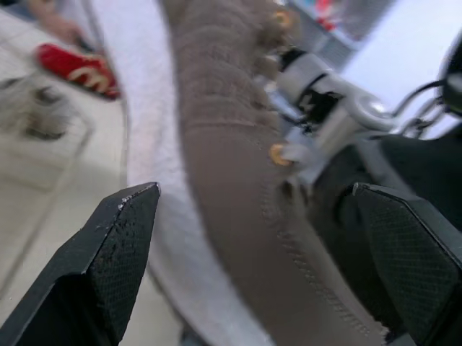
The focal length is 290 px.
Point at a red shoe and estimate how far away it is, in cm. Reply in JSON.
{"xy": [87, 71], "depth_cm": 54.7}
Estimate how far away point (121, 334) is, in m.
0.068
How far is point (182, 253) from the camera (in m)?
0.098
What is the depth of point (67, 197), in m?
0.362
